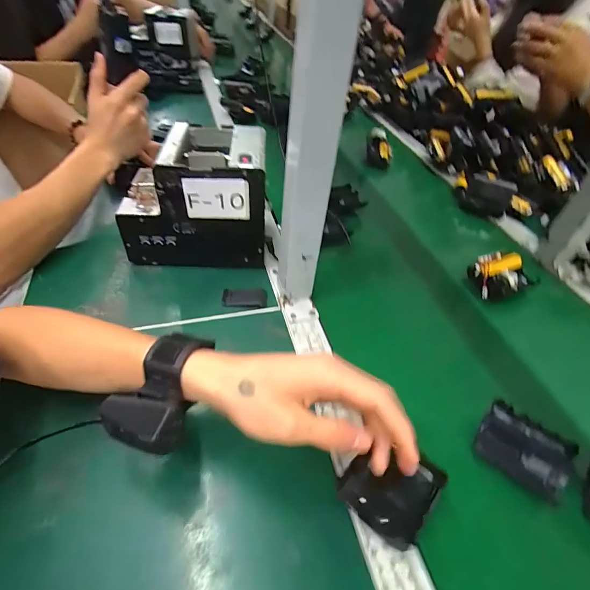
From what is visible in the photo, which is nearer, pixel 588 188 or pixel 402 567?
pixel 402 567

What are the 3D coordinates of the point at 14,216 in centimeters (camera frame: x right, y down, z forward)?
(-33.0, -9.3, 42.8)

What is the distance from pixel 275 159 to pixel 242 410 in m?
0.70

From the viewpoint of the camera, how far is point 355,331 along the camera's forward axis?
1.847 feet

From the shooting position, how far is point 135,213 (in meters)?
0.45

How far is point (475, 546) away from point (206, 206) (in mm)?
504

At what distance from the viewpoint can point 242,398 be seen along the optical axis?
0.25m

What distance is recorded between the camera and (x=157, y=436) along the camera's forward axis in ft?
0.79

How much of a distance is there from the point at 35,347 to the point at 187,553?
0.683 ft

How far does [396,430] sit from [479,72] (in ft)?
4.12

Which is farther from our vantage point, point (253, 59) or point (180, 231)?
point (253, 59)

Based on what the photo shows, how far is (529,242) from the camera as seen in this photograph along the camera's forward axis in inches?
24.09

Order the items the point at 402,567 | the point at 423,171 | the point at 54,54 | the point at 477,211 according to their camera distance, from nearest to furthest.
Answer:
1. the point at 402,567
2. the point at 477,211
3. the point at 423,171
4. the point at 54,54

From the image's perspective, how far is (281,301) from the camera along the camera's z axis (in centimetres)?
47.0

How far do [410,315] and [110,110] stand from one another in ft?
1.74

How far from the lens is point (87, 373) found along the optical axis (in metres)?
0.31

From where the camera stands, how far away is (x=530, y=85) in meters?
1.08

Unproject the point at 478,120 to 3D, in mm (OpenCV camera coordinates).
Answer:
(425, -404, 843)

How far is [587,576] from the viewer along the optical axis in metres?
0.37

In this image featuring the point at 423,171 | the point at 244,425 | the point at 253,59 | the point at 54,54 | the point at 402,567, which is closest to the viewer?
the point at 244,425

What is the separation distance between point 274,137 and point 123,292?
510 millimetres

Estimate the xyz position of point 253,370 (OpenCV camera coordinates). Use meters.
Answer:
(-0.029, 0.053, 0.258)

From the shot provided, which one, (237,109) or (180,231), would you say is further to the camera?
(237,109)
